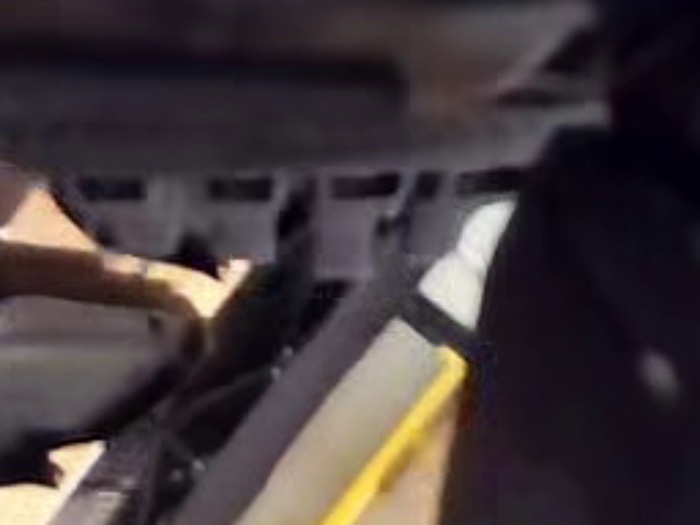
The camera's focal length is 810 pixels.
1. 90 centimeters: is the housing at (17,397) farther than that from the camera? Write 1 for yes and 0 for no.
0
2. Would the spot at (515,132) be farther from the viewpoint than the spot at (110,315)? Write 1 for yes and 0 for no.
0
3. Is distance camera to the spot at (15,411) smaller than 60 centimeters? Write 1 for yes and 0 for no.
1
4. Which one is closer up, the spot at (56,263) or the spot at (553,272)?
The spot at (553,272)
